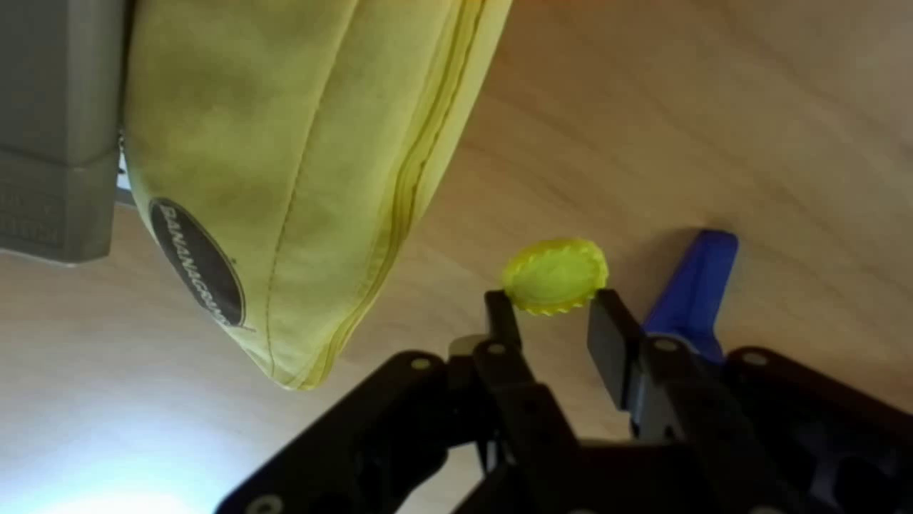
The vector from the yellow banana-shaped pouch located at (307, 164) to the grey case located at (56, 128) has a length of 5.7 centimetres.
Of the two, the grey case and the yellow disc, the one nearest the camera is the grey case.
